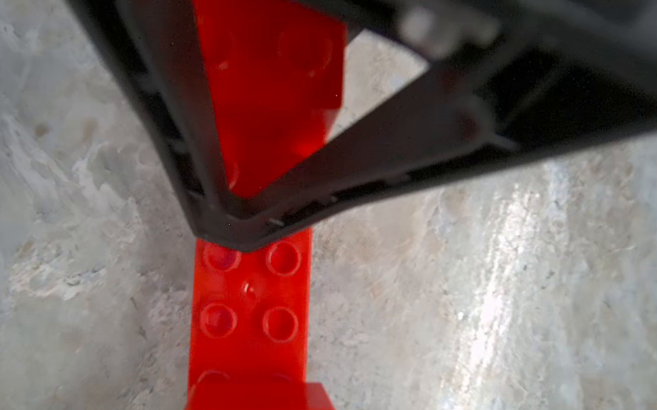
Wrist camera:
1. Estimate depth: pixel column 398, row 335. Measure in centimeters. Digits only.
15.4
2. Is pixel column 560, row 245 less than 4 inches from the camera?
no
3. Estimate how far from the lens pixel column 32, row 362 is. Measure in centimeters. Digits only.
13.2
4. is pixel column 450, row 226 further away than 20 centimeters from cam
no
